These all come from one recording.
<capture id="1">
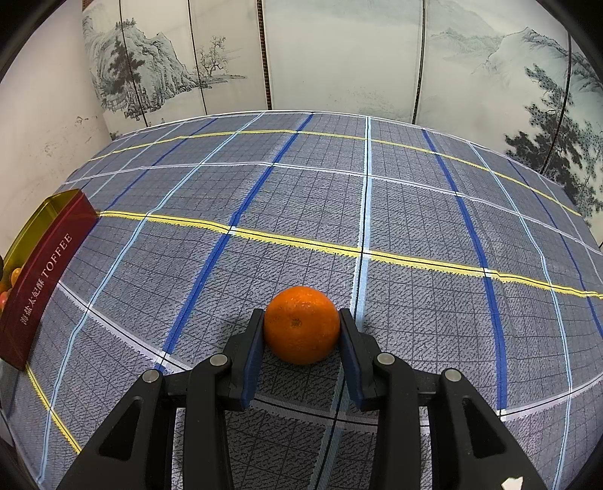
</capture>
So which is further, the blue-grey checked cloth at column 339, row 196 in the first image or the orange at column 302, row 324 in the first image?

blue-grey checked cloth

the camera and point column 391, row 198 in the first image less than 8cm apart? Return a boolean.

False

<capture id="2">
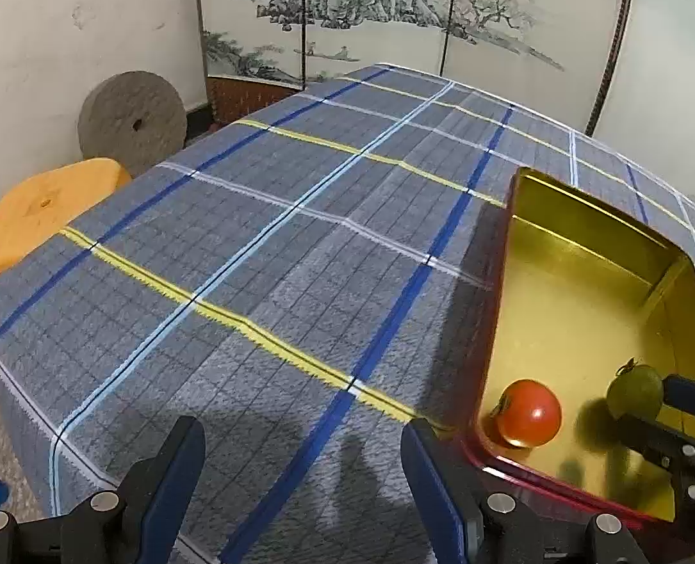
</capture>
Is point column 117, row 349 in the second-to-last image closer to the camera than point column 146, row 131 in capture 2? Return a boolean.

True

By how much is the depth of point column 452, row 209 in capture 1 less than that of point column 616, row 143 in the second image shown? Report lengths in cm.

55.6

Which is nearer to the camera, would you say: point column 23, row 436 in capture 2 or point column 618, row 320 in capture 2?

point column 23, row 436 in capture 2

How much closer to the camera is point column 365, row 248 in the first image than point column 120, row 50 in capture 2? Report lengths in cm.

95.1

